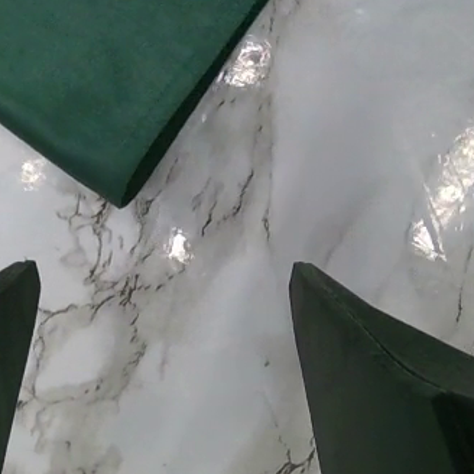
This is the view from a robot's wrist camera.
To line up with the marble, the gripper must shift right.
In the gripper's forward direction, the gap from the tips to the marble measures 1.9 inches.
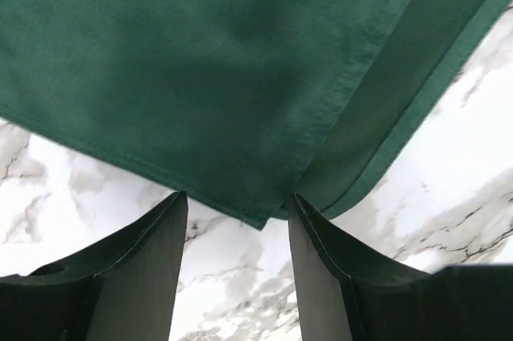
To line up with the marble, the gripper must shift right.
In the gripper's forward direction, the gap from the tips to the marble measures 0.5 inches.
